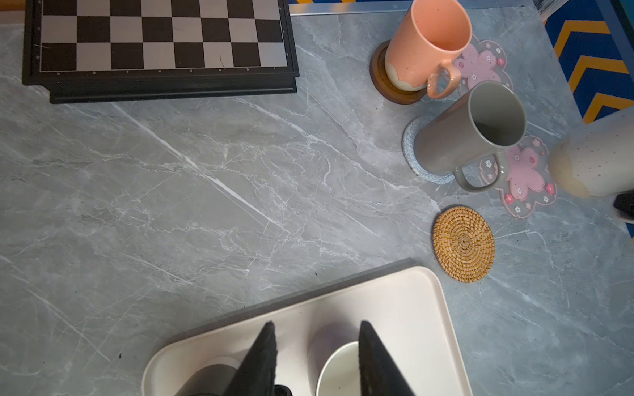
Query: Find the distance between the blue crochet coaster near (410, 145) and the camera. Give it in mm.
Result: I'd estimate 386 mm.
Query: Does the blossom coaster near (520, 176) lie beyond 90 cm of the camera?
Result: No
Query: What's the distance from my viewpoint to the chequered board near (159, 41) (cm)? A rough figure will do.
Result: It's roughly 31 cm from the lens.
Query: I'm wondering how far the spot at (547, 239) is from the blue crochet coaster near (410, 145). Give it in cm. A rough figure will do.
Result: Roughly 28 cm.
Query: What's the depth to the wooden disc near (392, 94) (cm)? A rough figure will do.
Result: Roughly 39 cm from the viewpoint.
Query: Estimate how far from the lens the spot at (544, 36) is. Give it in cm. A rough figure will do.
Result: The depth is 50 cm.
